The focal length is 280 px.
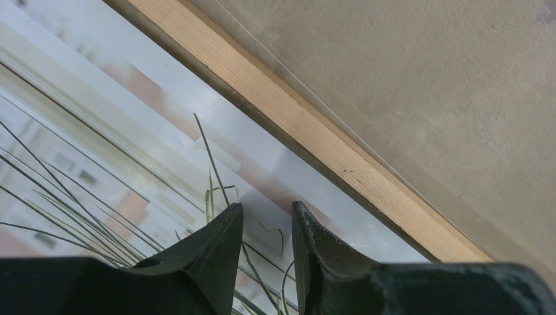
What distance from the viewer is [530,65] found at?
0.502 ft

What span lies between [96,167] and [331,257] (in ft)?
0.45

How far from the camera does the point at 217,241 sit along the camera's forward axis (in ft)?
0.29

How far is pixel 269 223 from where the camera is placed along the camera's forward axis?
6.13 inches

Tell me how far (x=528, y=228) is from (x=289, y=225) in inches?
5.56

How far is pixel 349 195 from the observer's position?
0.519 feet

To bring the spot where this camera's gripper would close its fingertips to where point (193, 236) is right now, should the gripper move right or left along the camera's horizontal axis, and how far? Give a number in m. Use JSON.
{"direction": "left", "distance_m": 0.022}

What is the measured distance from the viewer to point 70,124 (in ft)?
0.48

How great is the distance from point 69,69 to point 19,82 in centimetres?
2.6

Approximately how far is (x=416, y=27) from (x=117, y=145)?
0.17m

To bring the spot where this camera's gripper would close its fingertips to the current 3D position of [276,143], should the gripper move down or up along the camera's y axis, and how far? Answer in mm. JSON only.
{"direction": "up", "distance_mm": 34}

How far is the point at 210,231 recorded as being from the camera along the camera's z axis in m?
0.10

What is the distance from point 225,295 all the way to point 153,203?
7.9cm

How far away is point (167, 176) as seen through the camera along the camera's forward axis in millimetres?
151

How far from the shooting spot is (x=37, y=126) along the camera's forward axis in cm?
14.6

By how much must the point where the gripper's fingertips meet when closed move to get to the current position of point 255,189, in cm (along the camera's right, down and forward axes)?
(-0.7, -0.9, 0.5)

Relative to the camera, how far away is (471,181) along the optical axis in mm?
160

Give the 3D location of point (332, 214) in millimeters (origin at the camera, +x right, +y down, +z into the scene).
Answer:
(28, 30, 156)

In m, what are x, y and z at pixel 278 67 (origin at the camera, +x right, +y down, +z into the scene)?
(-0.002, -0.049, 0.149)

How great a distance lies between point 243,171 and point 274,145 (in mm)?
22

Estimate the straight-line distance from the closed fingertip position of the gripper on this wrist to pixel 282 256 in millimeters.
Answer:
31

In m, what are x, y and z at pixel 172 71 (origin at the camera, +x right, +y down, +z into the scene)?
(-0.057, -0.046, 0.145)
